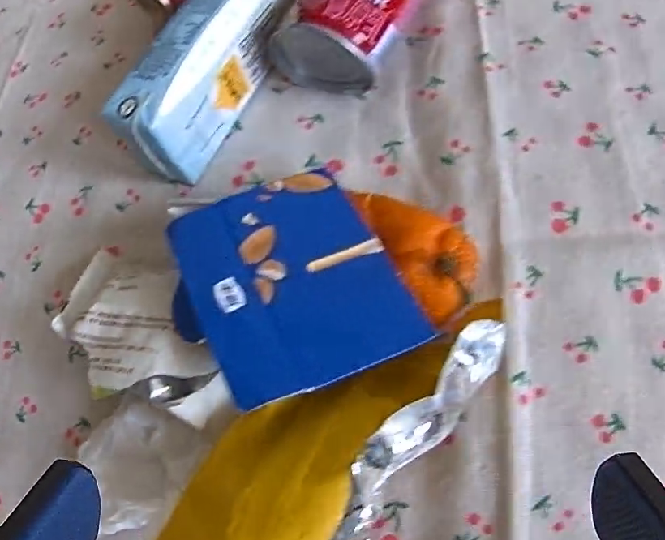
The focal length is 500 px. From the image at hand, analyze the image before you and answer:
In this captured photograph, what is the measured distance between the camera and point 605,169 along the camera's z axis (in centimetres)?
22.4

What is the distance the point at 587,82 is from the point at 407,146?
9.0 centimetres

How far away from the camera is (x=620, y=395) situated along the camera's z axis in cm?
18.8

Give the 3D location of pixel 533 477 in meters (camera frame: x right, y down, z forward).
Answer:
(0.067, 0.070, 0.184)

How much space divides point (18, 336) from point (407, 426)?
0.196m

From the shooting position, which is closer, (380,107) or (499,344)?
(499,344)

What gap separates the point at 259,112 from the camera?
0.277 m

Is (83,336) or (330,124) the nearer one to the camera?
(83,336)

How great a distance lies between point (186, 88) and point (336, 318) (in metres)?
0.119

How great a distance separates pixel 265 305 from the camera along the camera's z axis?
0.633 feet

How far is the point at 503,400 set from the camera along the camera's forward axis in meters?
0.197

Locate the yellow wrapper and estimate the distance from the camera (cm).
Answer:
(260,514), 15.9 cm

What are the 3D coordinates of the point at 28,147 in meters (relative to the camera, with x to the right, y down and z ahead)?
(-0.175, -0.071, 0.306)

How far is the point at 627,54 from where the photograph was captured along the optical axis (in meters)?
0.245

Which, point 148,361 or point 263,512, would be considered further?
point 148,361

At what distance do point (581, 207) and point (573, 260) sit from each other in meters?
0.024

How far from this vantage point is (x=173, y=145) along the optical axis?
0.243 m

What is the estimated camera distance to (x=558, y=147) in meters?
0.232
